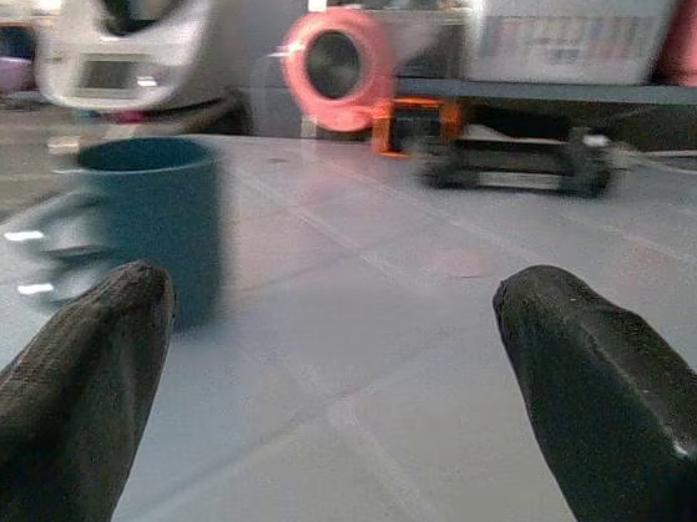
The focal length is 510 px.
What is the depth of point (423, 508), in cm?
17.4
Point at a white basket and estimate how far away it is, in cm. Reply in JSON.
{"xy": [589, 25], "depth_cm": 58.2}
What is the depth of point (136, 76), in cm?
80.0
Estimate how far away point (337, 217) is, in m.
0.429
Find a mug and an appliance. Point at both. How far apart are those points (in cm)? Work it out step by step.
Mug: at (142, 196), depth: about 22.1 cm
Appliance: at (134, 41), depth: about 82.2 cm
Difference across the image: about 38.3 cm
Depth difference = 82.2 - 22.1 = 60.1 cm
Straight-line distance = sqrt(difference across the image^2 + depth difference^2) = sqrt(38.3^2 + 60.1^2) = 71.3 cm
